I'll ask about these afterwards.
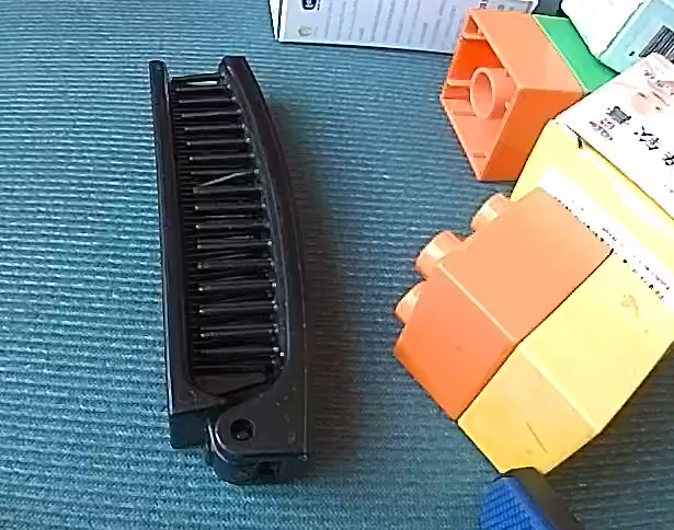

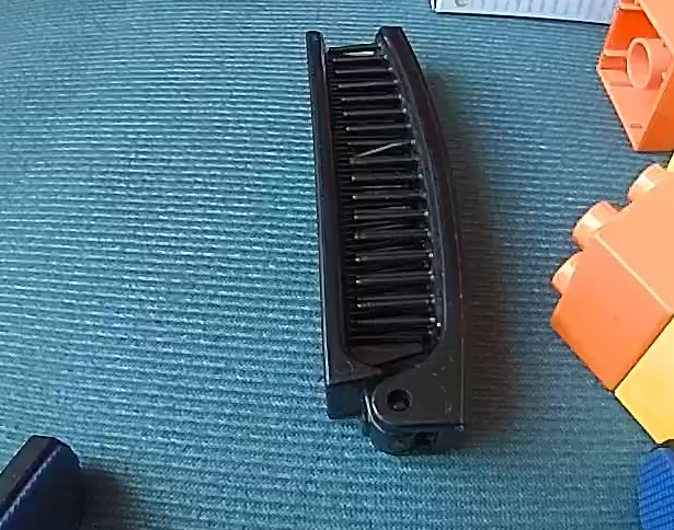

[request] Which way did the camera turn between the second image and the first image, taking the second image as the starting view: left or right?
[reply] right
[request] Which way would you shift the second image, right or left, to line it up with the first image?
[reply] left
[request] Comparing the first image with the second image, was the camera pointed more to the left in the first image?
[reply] no
